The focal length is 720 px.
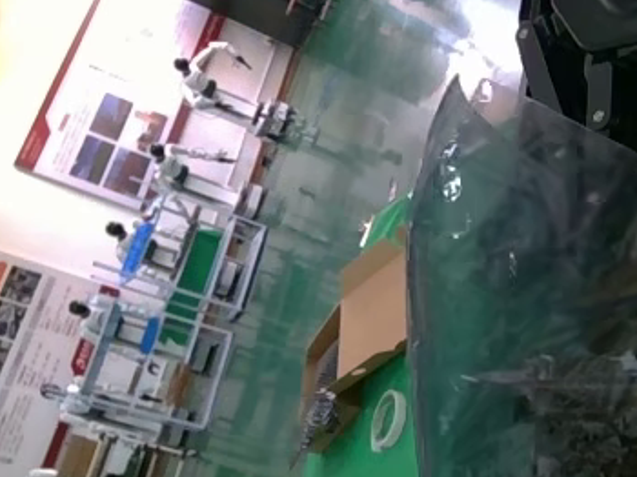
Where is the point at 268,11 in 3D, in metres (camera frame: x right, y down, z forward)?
(-0.524, -2.447, 7.883)

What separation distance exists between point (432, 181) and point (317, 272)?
450.9 centimetres

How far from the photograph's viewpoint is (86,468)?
6.382m

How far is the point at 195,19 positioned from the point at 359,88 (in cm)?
336.7

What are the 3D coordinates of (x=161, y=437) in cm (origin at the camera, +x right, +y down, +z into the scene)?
(-134.8, 172.6, 630.5)

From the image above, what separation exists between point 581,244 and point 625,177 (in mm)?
23

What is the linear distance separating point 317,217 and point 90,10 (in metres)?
4.325

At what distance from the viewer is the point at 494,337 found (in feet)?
0.611

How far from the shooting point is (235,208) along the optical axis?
6.893m

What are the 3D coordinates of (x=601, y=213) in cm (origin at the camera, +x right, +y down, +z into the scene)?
(7.8, -0.7, 19.1)

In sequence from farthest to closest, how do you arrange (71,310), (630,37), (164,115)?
(164,115) > (71,310) > (630,37)

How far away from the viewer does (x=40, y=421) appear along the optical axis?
6.943 metres

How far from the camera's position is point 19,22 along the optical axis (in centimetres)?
791.7

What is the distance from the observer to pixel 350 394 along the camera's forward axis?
961mm

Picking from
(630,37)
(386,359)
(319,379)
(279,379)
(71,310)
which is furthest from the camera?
(71,310)

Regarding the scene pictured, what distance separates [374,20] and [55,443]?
482.5 cm

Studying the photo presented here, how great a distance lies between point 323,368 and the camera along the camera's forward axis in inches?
43.82

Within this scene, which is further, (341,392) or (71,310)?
(71,310)

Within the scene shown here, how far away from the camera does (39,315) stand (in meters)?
7.107

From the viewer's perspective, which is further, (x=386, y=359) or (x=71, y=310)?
(x=71, y=310)

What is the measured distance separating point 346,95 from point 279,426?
8.972 ft

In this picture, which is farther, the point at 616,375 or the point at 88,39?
the point at 88,39

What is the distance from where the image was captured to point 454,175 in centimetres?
19.9
